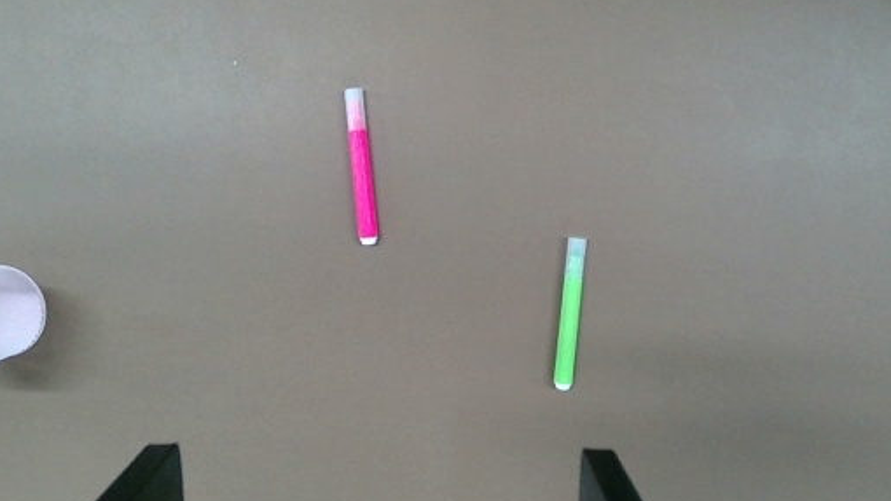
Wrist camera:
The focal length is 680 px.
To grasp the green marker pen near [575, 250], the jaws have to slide right.
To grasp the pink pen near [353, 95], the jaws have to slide left.
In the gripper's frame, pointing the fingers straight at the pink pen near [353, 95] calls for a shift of 5.3cm left and 11.6cm up.
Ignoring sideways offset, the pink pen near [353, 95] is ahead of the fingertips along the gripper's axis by 42.3cm.
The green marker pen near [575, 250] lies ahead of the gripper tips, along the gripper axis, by 41.4cm.
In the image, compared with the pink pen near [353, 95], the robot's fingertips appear lower.
